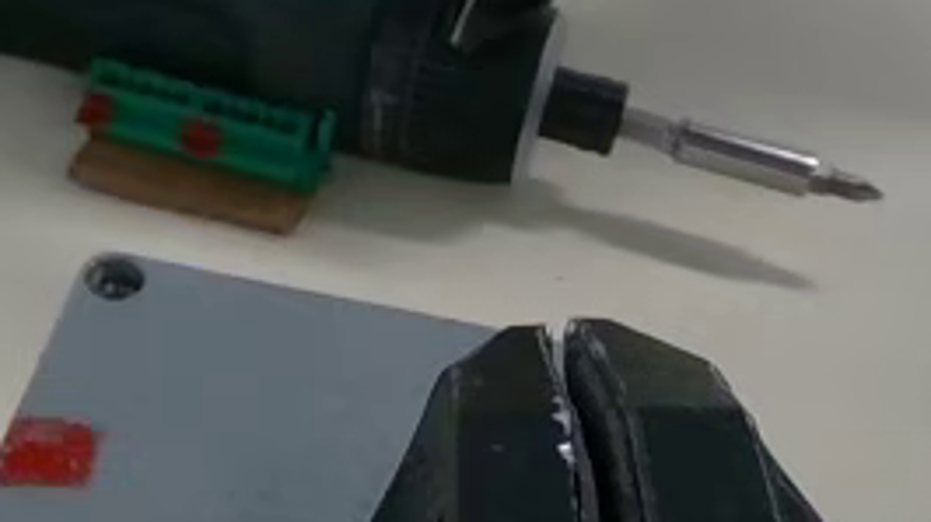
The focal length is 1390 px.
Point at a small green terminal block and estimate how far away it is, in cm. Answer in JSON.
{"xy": [159, 113], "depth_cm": 24.4}
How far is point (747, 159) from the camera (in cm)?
26.1
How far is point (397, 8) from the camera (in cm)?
23.8
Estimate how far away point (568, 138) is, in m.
0.253
